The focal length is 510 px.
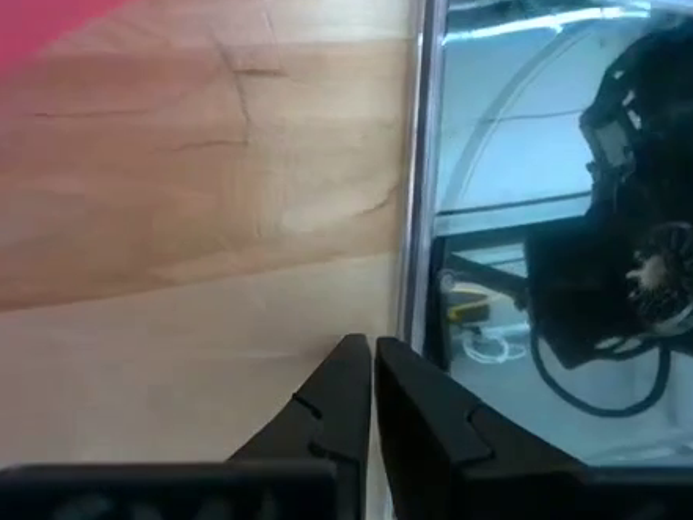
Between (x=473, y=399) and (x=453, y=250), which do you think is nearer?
(x=473, y=399)

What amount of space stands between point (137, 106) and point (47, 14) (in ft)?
0.065

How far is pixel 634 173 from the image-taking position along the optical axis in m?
0.122

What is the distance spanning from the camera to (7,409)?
0.092 metres

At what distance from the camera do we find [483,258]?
115 millimetres

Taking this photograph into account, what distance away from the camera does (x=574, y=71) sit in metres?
0.115

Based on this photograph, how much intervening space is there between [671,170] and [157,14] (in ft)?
0.390

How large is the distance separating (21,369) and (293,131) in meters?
0.069

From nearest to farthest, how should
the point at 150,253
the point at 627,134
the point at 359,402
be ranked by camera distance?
the point at 359,402, the point at 150,253, the point at 627,134

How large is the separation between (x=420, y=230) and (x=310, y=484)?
82 mm

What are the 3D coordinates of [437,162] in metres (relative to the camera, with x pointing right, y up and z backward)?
(0.019, 0.021, -0.109)

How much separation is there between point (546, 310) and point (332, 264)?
0.053 meters

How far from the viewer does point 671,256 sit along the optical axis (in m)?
0.128

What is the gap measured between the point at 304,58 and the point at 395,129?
2.3 centimetres

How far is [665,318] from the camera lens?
130mm

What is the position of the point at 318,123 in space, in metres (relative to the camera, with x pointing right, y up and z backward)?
(-0.006, 0.027, -0.102)

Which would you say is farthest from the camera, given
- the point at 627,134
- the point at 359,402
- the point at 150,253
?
the point at 627,134

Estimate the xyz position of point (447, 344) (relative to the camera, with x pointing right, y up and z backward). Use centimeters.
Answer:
(2.3, -1.9, -11.6)

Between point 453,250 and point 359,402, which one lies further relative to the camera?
point 453,250

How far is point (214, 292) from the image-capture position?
0.331ft

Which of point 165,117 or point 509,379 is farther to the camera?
point 509,379

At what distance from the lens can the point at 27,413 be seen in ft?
0.308

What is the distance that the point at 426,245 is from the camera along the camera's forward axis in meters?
0.112
